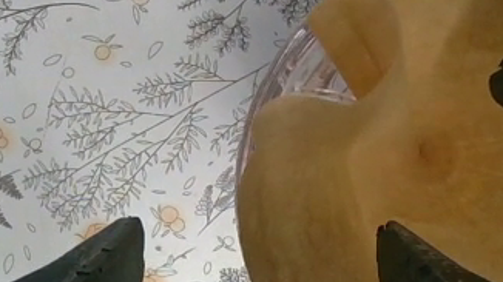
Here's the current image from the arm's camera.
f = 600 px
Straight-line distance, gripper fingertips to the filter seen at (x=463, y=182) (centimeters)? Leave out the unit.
5.3
